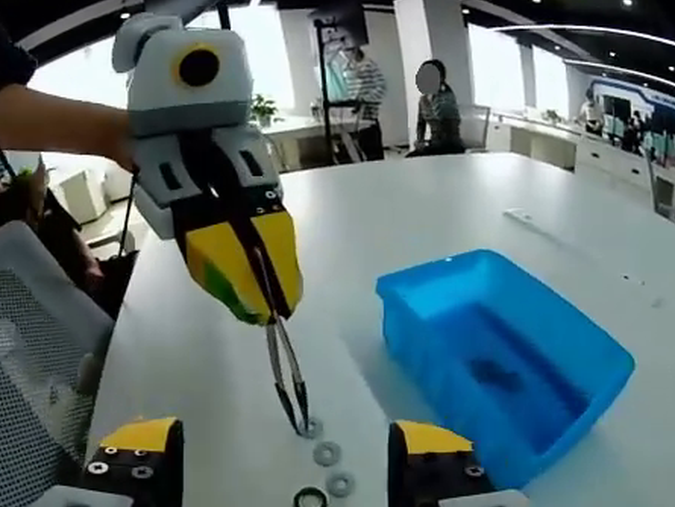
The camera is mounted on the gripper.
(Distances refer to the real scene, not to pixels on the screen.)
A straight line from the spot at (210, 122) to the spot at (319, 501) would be 8.8 inches long.
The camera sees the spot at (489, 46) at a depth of 152.5 inches.
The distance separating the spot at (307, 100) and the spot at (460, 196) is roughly 152.4 inches.
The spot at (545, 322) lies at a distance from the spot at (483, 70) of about 204.2 inches.
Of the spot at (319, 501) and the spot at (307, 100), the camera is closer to the spot at (319, 501).
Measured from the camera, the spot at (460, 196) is 22.0 inches away.
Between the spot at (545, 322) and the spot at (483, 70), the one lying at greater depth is the spot at (483, 70).
